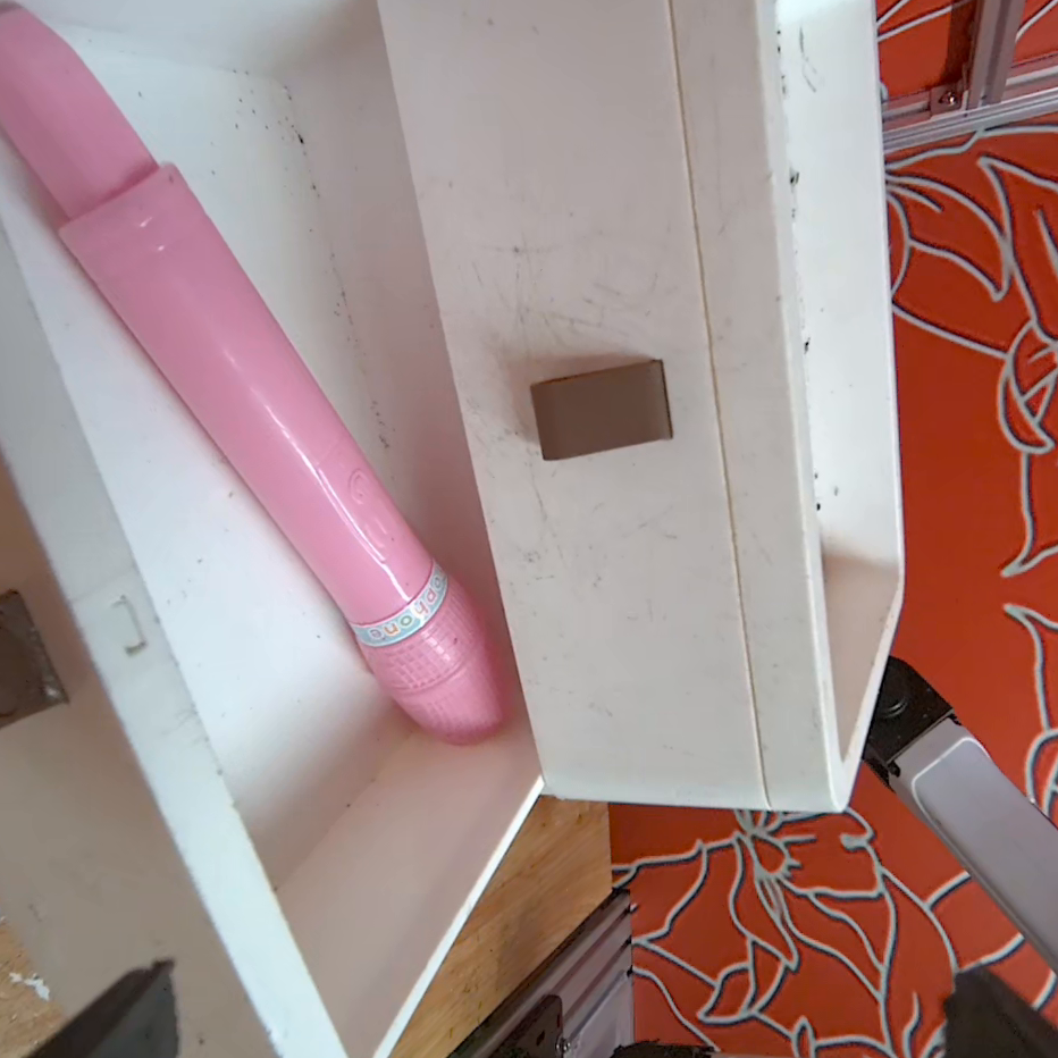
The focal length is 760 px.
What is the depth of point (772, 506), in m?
0.21
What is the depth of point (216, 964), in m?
0.15
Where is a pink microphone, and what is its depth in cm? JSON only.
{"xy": [237, 372], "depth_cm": 20.5}
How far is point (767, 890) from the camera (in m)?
0.78
